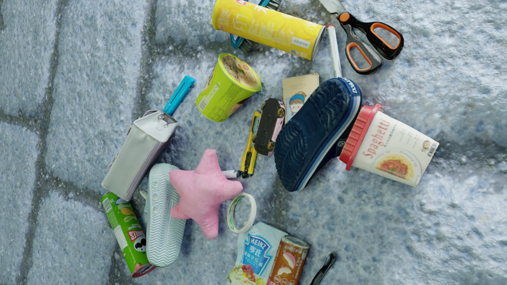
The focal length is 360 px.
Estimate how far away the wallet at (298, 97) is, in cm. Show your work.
Edges: (286, 78), (286, 123)
Real size across the line of sight ≈ 9.0 cm
Size in the image = 123 - 78 = 45 px
Depth = focal length × real size / size in the image = 360 × 9.0 / 45 = 72.0 cm
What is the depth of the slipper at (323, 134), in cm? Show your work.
Edges: (359, 87), (280, 179)
Real size across the line of sight ≈ 22.1 cm
Size in the image = √((359 - 280)² + (179 - 87)²) = 121 px
Depth = focal length × real size / size in the image = 360 × 22.1 / 121 = 65.8 cm
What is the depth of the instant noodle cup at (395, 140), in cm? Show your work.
Edges: (350, 130), (425, 170)
Real size across the line of sight ≈ 13.9 cm
Size in the image = √((425 - 350)² + (170 - 130)²) = 85 px
Depth = focal length × real size / size in the image = 360 × 13.9 / 85 = 58.9 cm
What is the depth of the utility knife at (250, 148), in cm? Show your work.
Edges: (259, 111), (244, 178)
Real size across the line of sight ≈ 15.1 cm
Size in the image = √((259 - 244)² + (178 - 111)²) = 69 px
Depth = focal length × real size / size in the image = 360 × 15.1 / 69 = 78.8 cm
